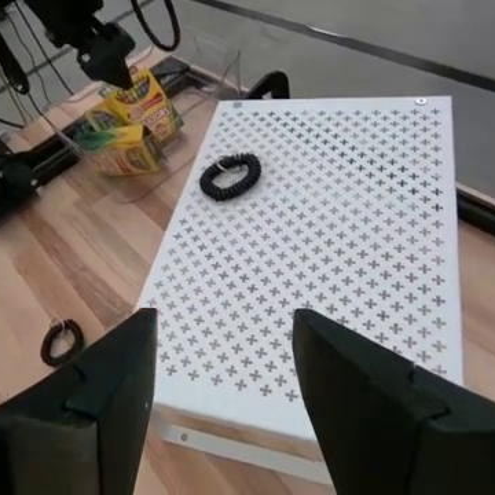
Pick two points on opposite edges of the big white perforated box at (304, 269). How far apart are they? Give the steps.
Physical size ≈ 21.9 cm
Edge pixels: (149, 275), (457, 264)
Size in pixels = √((457 − 149)² + (275 − 264)²) = 308 px
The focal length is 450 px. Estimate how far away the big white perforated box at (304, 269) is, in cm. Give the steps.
Distance from the camera = focal length × physical size ÷ size in pixels = 450 × 21.9 ÷ 308 = 32.0 cm
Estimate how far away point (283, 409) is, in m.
0.269
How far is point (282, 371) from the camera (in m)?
0.284
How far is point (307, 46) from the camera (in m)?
2.400
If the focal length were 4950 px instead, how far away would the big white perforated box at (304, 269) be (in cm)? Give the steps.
Distance from the camera = focal length × physical size ÷ size in pixels = 4950 × 21.9 ÷ 308 = 352.0 cm
